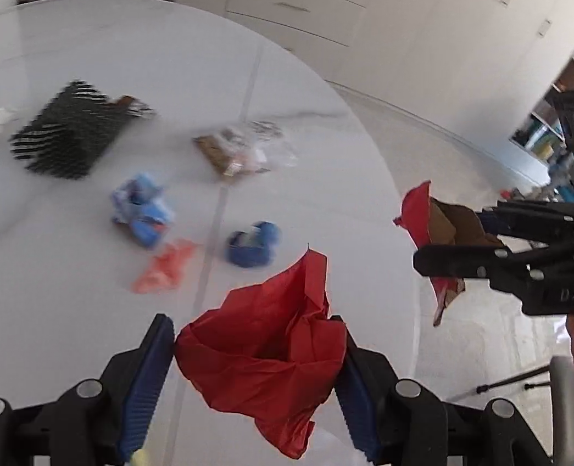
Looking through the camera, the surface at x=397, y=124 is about 222.3 centimeters away.
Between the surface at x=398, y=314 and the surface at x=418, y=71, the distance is 221.8 centimeters.
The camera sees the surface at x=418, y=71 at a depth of 203.5 centimeters.
